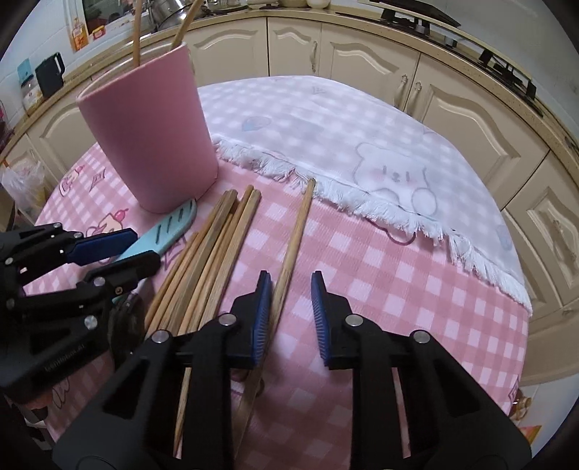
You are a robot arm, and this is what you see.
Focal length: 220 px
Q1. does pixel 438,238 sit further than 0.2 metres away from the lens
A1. Nope

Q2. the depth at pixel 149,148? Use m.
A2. 0.112

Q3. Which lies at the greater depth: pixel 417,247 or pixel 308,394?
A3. pixel 417,247

